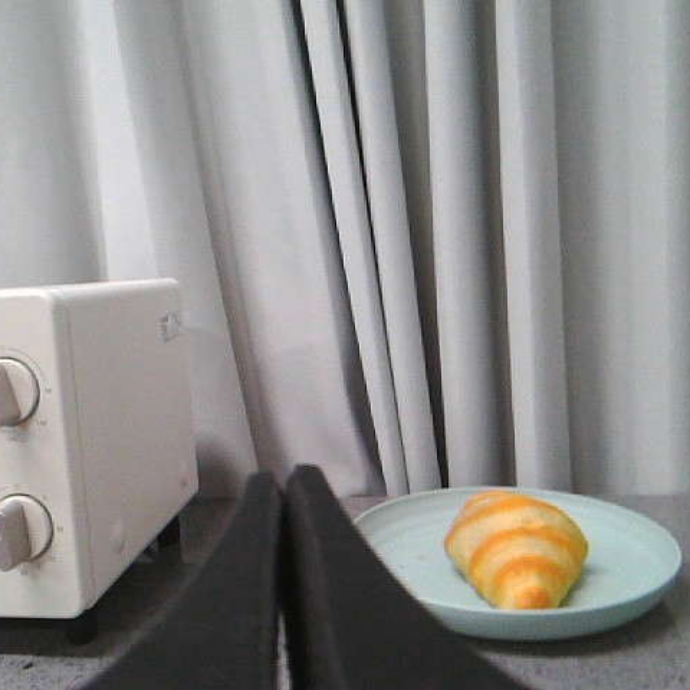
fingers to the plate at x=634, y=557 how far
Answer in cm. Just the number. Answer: 41.7
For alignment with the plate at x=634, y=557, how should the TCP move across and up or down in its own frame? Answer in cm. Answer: 22.5 right, then 22.4 down
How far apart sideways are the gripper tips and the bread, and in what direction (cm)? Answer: 13.7 right
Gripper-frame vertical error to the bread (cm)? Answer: 19.3 down
